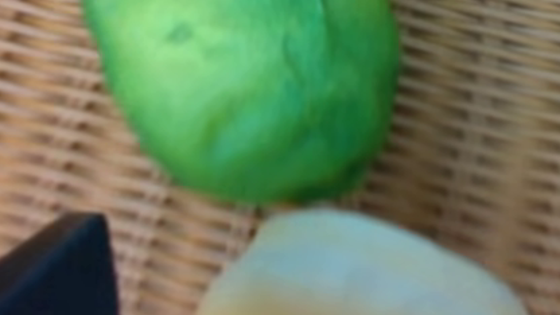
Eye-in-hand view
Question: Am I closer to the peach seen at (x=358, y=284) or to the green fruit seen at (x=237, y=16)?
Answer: peach

